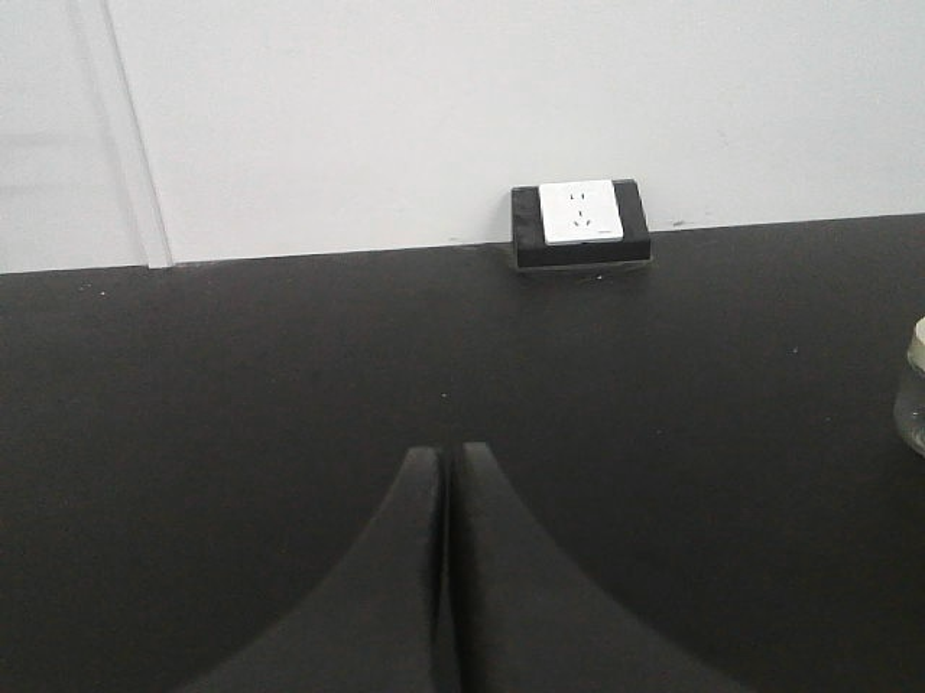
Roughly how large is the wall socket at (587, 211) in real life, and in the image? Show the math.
Real span ≈ 8.4 cm
Edges: (542, 215), (617, 209)
Apparent span = sqrt((617 - 542)^2 + (215 - 209)^2) = 75 px
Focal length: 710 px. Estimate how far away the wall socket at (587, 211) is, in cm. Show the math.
Depth = focal length * real span / apparent span = 710 * 8.4 / 75 = 79.5 cm
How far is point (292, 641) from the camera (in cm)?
6.5
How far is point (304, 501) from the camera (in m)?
0.46
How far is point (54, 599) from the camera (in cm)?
39.7
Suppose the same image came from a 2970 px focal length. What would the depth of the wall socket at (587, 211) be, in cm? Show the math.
Depth = focal length * real span / apparent span = 2970 * 8.4 / 75 = 332.6 cm
